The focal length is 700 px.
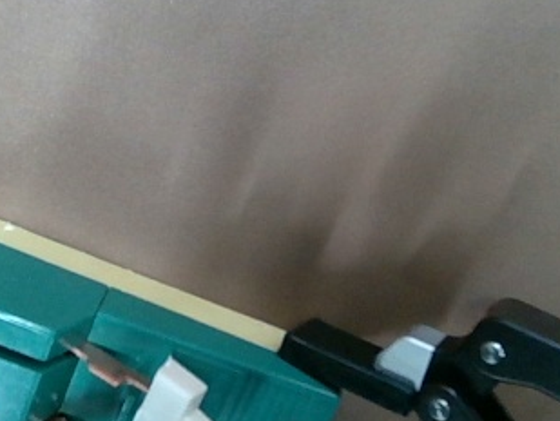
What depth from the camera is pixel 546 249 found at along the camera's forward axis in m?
0.200

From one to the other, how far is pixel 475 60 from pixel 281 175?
58 mm

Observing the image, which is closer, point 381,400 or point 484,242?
point 381,400

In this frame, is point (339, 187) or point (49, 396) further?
point (339, 187)

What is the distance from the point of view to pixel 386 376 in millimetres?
178

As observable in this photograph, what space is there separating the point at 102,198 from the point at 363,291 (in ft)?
0.255

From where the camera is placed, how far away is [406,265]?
0.200 metres

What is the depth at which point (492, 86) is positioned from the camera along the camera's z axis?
187 millimetres

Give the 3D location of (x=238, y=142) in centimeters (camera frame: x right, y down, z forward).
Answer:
(-1.1, -1.8, 18.8)

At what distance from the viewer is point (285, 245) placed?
0.197m

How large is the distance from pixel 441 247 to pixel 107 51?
0.105 m

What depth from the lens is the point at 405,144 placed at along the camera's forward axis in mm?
190

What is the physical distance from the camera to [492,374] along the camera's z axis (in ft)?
0.536

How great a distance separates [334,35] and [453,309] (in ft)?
0.276

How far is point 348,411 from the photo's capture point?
213 millimetres

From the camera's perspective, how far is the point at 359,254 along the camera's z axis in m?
0.199

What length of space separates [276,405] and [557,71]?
4.40 inches

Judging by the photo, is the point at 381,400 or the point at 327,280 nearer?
the point at 381,400

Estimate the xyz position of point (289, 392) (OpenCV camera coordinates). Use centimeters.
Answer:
(0.2, 4.6, 18.0)

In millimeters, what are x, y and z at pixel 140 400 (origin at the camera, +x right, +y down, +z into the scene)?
(-35, 47, 172)

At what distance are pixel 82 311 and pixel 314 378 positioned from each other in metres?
0.062
